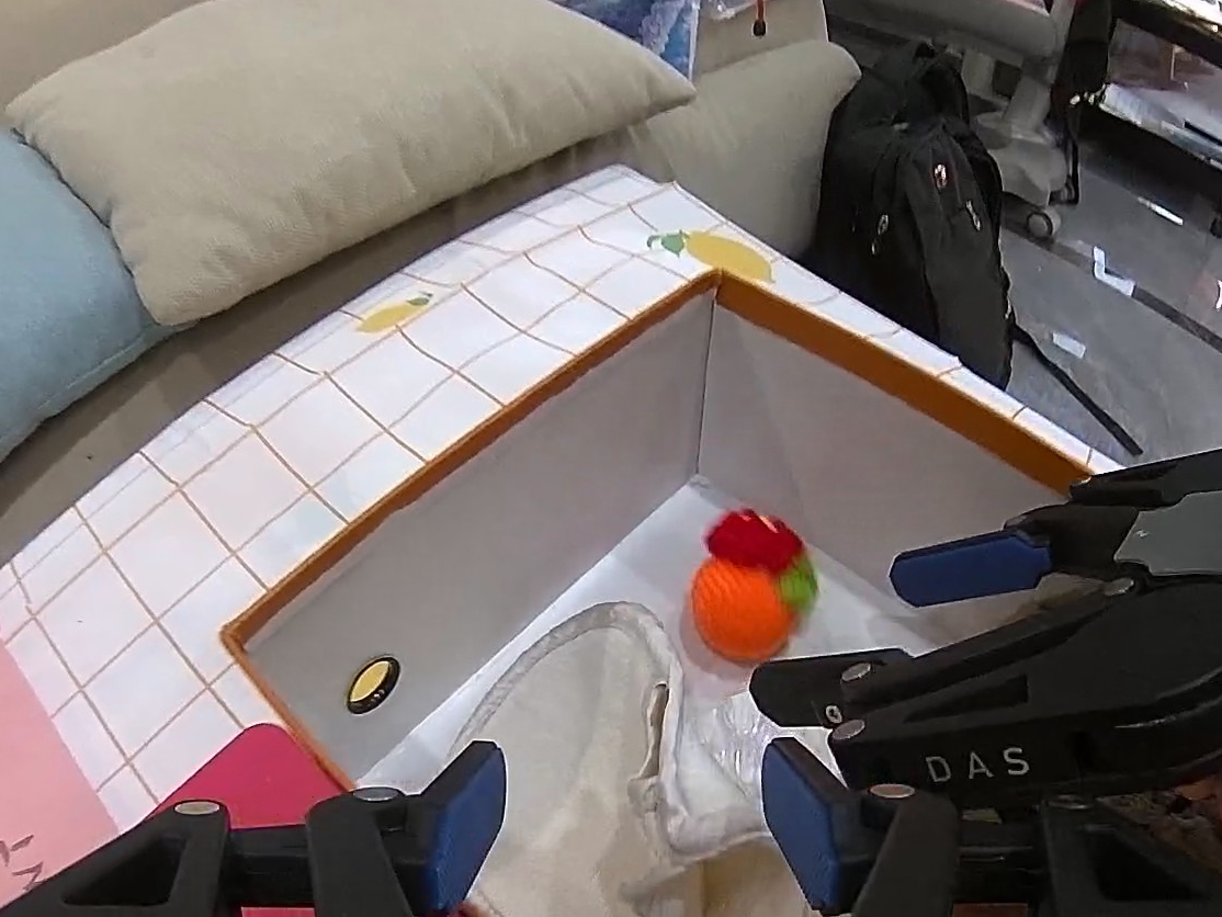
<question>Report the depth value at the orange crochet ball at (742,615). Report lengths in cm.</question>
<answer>28.3 centimetres</answer>
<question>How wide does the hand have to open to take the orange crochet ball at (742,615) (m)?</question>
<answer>0.037 metres</answer>
